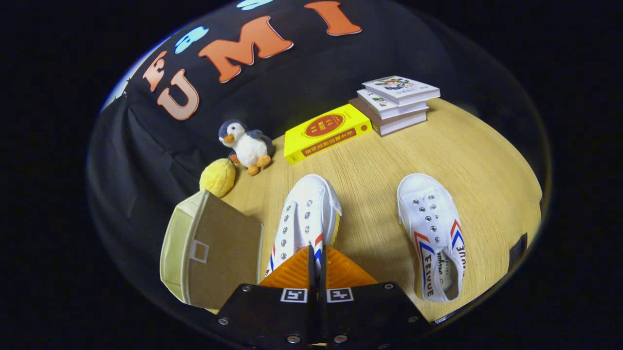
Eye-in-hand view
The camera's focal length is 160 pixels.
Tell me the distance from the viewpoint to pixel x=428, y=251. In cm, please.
13.6 centimeters

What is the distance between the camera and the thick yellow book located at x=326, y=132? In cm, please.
43.3 centimeters

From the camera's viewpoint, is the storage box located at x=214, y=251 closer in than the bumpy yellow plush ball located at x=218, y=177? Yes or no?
Yes

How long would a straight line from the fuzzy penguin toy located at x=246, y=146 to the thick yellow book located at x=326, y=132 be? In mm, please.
265 millimeters

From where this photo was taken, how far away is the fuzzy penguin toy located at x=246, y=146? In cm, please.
47.9 centimeters

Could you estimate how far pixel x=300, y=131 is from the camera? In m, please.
0.515 meters

